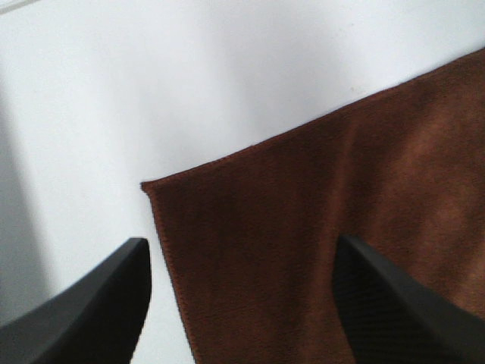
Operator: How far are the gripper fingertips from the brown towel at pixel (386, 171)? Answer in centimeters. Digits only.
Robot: 13.7
